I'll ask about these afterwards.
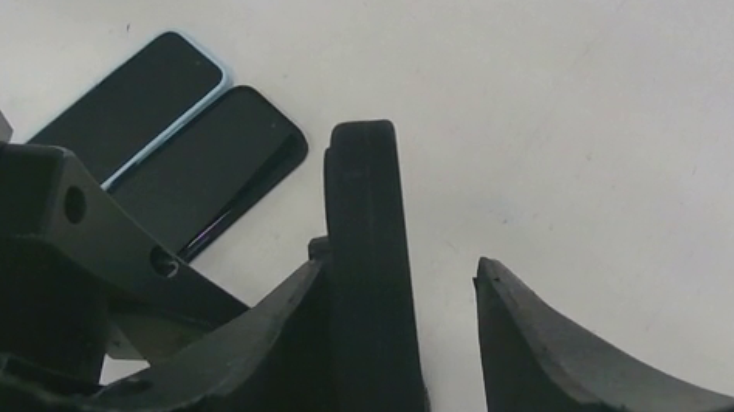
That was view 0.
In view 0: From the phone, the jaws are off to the right as seen in the photo.
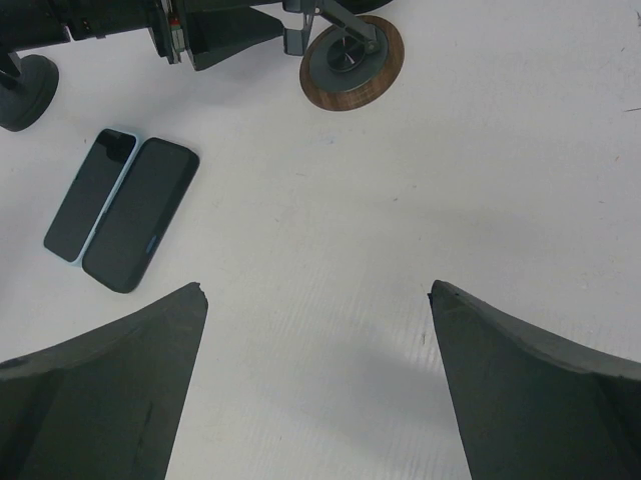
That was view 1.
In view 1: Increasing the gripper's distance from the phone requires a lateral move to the right.
